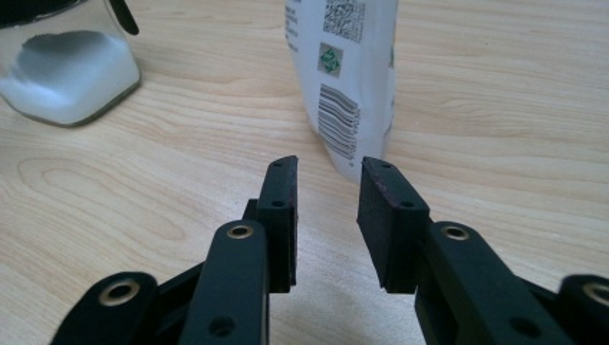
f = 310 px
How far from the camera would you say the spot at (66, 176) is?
~174 millimetres
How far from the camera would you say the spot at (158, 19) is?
~326 millimetres
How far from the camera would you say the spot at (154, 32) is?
~304 millimetres
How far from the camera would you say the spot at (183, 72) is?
~248 millimetres
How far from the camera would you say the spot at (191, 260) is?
~136 millimetres
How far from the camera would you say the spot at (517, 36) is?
~264 millimetres
